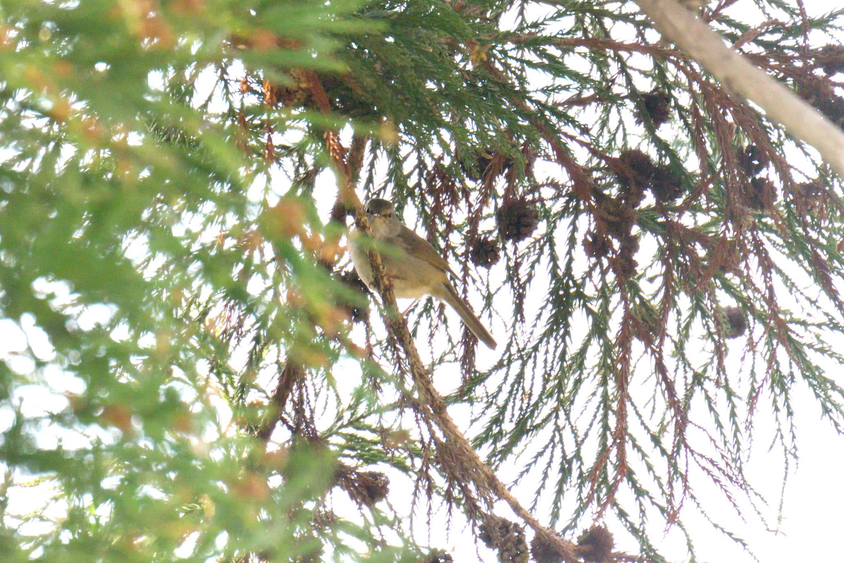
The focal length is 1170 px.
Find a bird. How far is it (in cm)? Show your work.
Location: (409, 263)
Edge pixels: (365, 208), (495, 344)
Size in pixels = √((495 - 365)² + (344 - 208)²) = 188 px
Real size ≈ 13.0 cm
Distance from the camera = focal length · real size / size in pixels = 1170 · 13.0 / 188 = 80.9 cm
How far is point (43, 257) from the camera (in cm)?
37.1
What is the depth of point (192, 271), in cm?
38.4
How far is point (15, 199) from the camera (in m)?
0.377
